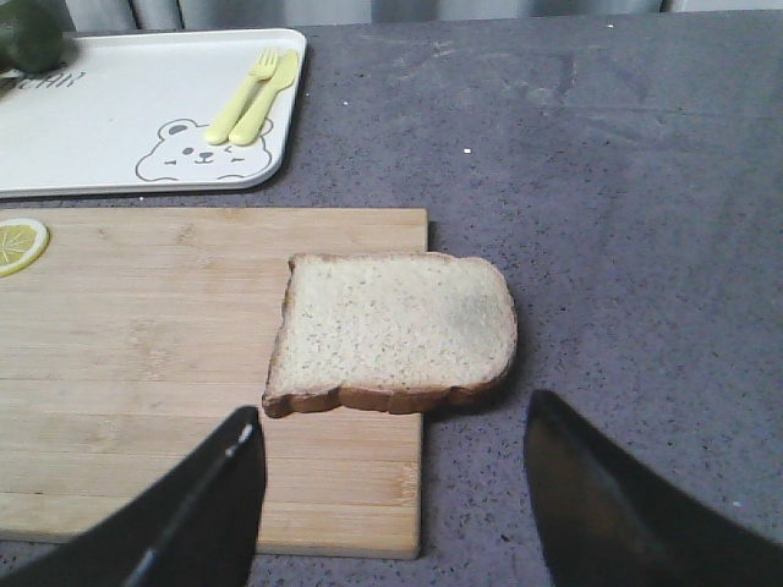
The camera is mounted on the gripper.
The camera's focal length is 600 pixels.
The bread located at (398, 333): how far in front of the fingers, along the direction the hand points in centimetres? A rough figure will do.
21
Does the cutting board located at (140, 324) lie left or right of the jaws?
left
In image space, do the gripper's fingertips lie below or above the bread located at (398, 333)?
below
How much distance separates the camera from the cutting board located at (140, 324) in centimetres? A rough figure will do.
38
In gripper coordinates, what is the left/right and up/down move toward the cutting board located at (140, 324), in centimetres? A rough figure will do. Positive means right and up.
(-16, -9)
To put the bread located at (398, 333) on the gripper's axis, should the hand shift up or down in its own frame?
down
